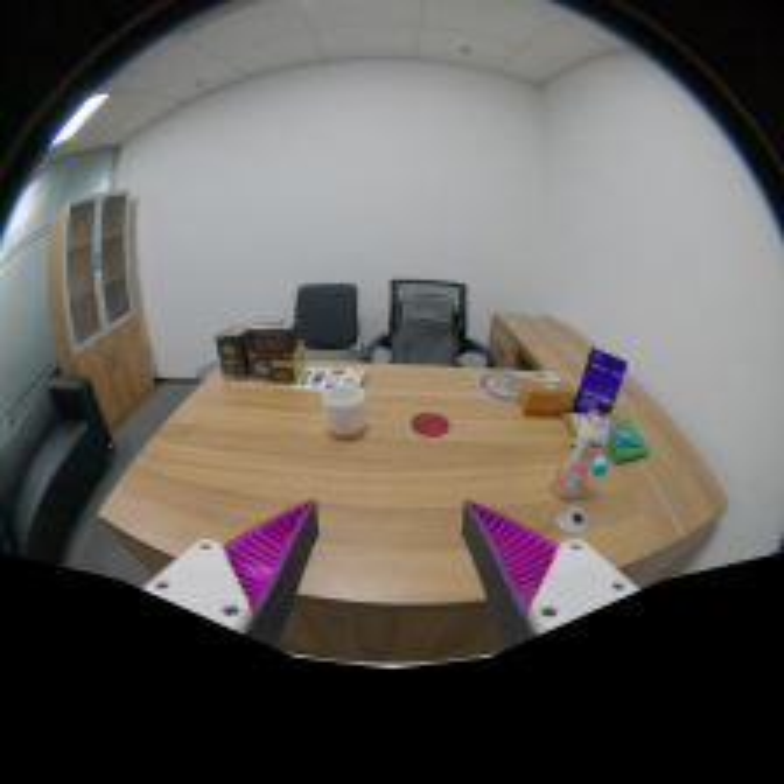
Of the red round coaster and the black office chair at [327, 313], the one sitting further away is the black office chair.
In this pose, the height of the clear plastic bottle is 20.4 cm.
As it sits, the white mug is 9.1 cm tall.
